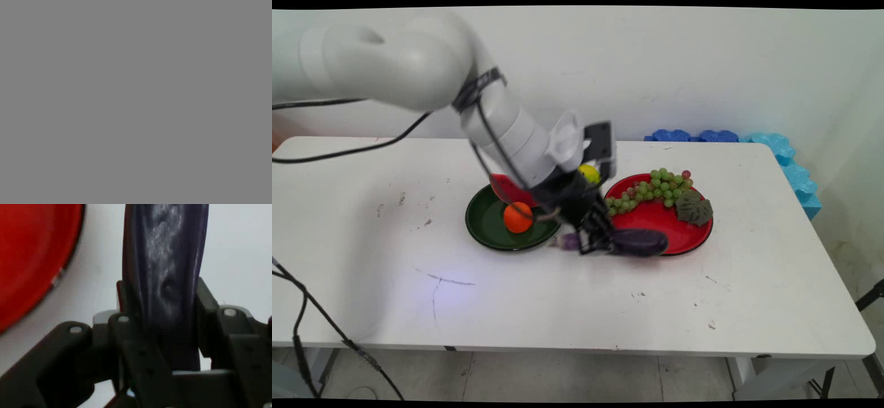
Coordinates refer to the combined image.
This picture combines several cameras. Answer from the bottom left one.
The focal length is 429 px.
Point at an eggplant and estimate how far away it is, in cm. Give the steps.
Position in the image: (167, 219)
Edge pixels: (124, 223), (206, 230)
Size in the image = sqrt((206 - 124)^2 + (230 - 223)^2) = 82 px
Physical size: about 3.3 cm
Distance = focal length * physical size / size in the image = 429 * 3.3 / 82 = 17.3 cm
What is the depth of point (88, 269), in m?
0.350
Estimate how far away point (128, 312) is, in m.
0.161
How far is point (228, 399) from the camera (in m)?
0.106
